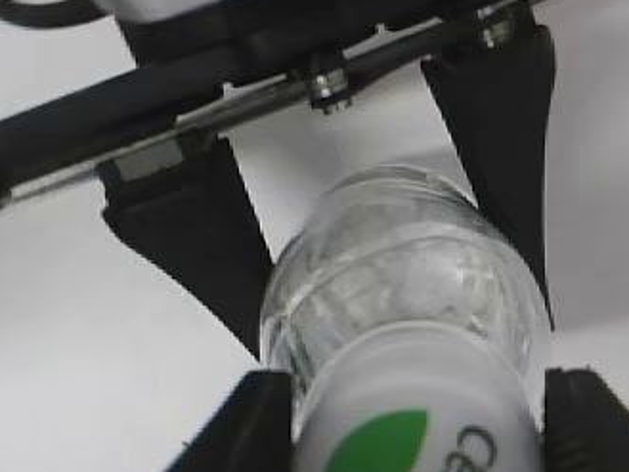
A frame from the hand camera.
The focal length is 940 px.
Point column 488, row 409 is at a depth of 10.4cm.
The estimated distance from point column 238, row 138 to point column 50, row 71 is 6.0cm.
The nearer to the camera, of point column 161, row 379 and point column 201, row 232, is point column 201, row 232.
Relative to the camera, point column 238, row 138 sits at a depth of 28.7cm.
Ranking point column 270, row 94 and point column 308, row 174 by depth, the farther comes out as point column 308, row 174.
